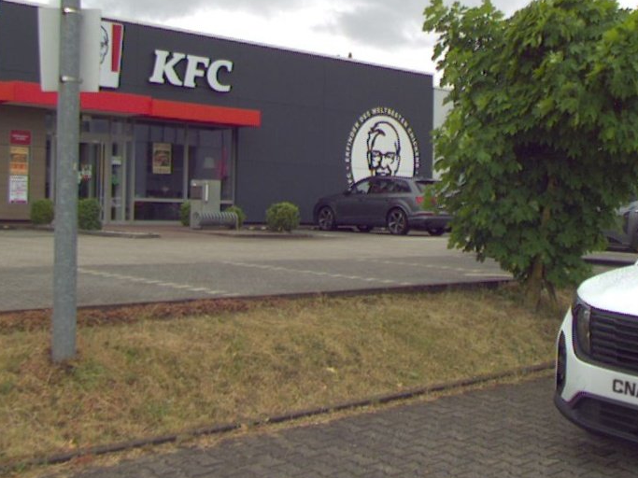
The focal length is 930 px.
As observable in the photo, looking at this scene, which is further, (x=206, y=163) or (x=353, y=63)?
(x=353, y=63)

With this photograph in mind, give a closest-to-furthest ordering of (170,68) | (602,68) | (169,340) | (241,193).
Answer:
(169,340) < (602,68) < (170,68) < (241,193)

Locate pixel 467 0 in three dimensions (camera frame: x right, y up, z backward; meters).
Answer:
(1.49, 2.30, -9.23)

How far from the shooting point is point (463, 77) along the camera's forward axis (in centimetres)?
884

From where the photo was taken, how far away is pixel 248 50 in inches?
1141

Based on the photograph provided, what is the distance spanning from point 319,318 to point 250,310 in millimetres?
573

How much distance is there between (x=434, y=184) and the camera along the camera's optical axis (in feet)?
29.5

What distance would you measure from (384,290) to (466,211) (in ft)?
3.38

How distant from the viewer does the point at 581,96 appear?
7.60 m

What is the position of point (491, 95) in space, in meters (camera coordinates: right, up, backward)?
(1.54, 1.23, -8.25)

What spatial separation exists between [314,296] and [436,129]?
1831 mm

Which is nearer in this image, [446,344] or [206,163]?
[446,344]

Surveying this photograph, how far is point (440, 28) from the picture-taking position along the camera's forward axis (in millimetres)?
9205

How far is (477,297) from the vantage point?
9019 millimetres

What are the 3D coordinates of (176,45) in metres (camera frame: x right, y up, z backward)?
(-4.21, 5.50, -27.14)

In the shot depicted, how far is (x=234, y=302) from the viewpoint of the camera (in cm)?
730

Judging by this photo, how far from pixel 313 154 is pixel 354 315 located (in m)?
23.4

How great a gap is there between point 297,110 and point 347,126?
235 cm

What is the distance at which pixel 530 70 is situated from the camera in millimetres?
8301

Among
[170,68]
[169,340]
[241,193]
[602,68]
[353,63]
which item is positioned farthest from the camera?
[353,63]

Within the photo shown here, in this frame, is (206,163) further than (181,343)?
Yes

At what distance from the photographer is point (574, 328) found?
5.41m

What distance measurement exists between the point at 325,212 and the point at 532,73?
21.1 m
